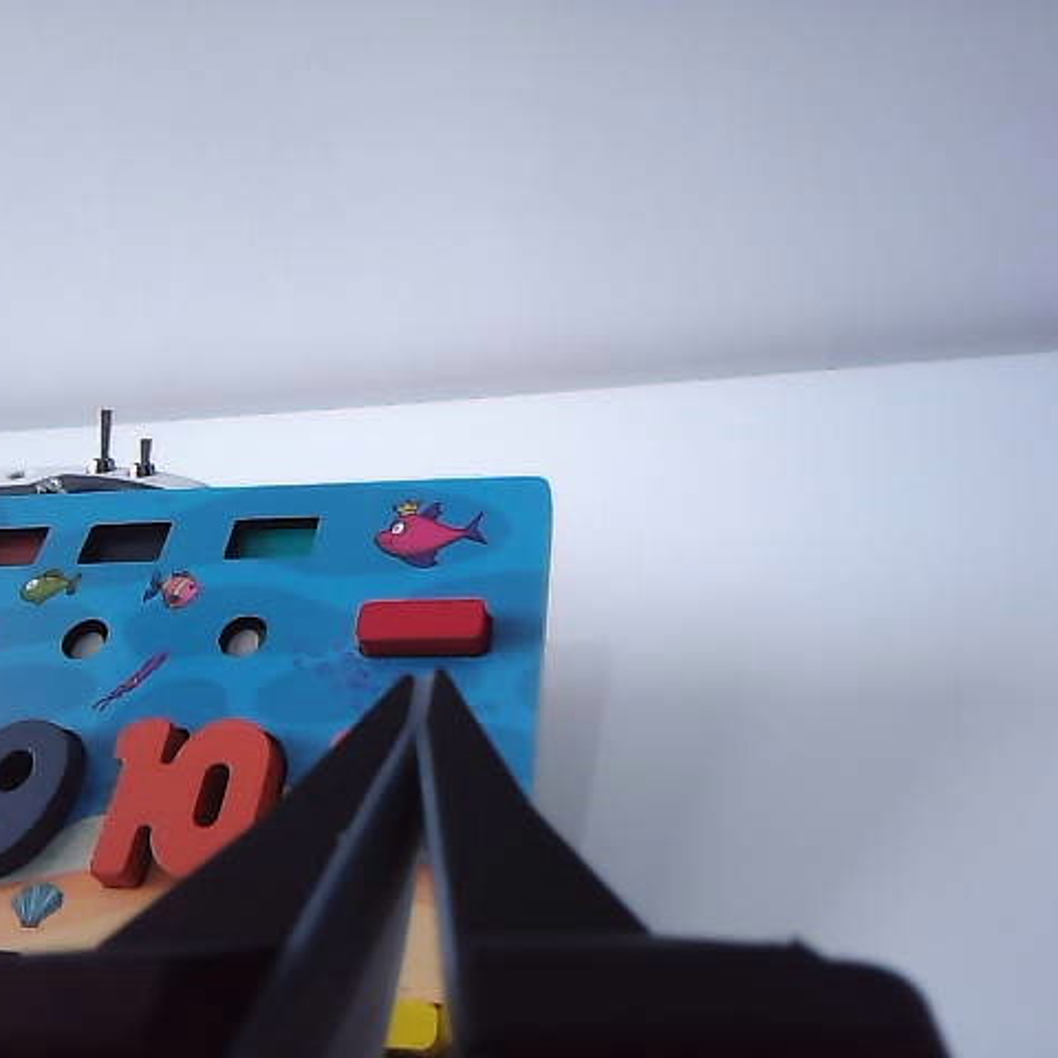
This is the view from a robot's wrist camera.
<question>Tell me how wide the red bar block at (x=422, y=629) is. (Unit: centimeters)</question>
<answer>Approx. 1.4 centimeters</answer>
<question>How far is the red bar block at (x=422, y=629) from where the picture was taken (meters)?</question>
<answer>Approx. 0.243 meters</answer>
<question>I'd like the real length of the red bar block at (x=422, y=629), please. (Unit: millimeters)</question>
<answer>Approx. 33 millimeters</answer>
